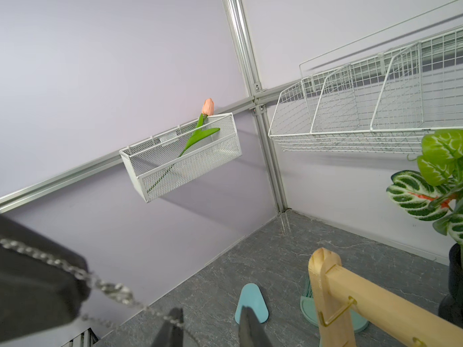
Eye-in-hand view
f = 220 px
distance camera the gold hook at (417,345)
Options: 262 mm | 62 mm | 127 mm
127 mm

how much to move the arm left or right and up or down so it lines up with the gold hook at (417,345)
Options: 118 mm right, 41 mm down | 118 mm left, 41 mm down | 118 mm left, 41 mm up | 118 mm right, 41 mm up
118 mm right, 41 mm down

